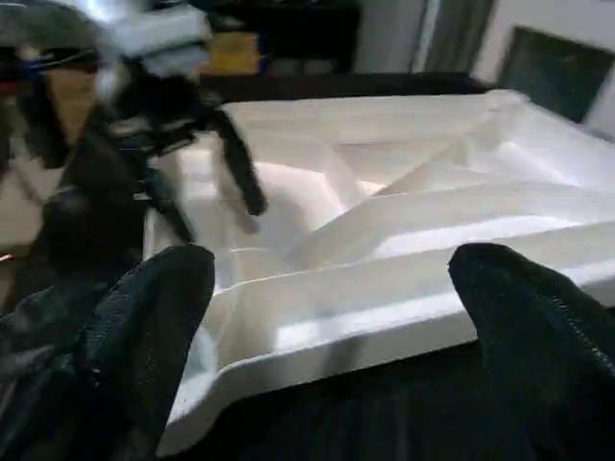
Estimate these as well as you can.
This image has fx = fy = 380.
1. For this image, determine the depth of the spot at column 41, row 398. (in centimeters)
5.7 centimetres
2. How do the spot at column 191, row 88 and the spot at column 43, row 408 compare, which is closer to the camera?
the spot at column 43, row 408
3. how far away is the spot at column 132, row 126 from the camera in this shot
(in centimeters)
26.6 centimetres
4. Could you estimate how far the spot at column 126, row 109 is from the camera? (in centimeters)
26.4 centimetres
